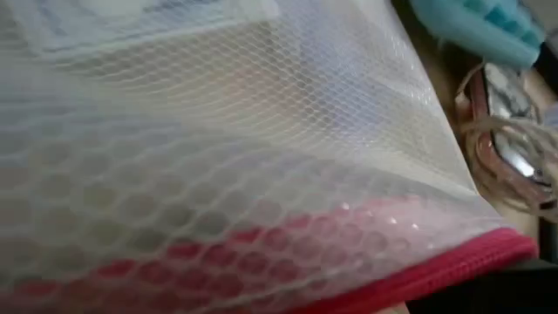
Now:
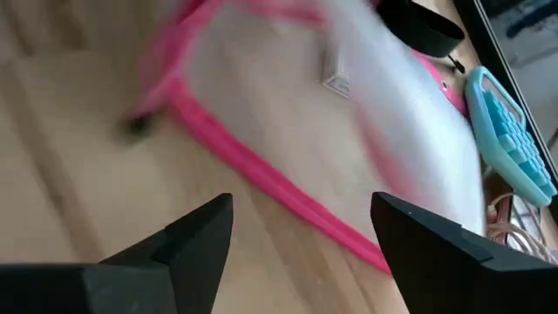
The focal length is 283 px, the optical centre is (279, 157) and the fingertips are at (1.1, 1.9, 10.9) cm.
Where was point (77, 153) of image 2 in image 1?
out of view
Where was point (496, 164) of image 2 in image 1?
[451, 31]
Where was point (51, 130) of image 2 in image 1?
out of view
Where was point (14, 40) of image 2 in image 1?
out of view
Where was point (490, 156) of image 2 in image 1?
[440, 24]
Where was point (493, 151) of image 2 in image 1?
[443, 14]
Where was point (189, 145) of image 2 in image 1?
out of view
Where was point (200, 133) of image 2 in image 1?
out of view
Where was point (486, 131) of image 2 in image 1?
out of view
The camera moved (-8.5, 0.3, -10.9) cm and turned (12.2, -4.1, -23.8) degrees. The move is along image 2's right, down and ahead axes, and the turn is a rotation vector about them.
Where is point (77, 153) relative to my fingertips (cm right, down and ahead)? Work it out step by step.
Match in image 1: out of view, so can't triangulate
Estimated depth ≈ 13.2 cm
Right of the camera ≈ -9.6 cm
Down from the camera ≈ -0.2 cm
Offset = (right, down, depth) - fingertips = (-9.6, -0.2, 13.2) - (1.1, 1.9, 10.9) = (-10.7, -2.1, 2.3) cm
Is that point where the fingertips would close? no
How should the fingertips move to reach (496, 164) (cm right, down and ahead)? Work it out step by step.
Match in image 1: (451, 31)
Lens distortion: small
Without the rotation = (451, 31) rotated by (-12.2, 4.1, 23.8) degrees = (496, 174)
Shift in y = 174 - 164 = 10 px
Pixels from centre = 174 - 157 = 17 px
Depth = (focal length * move down - pixels from centre * move ahead) / shift = (283 * 0.3 - 17 * (-10.9)) / 10 = (84.9 - (-185.3)) / 10 = 270.2 / 10 = 27.0 cm
Right of the camera ≈ 21.0 cm
Down from the camera ≈ 0.6 cm
Offset = (right, down, depth) - fingertips = (21.0, 0.6, 27.0) - (1.1, 1.9, 10.9) = (19.9, -1.3, 16.1) cm
Is that point where the fingertips would close? no
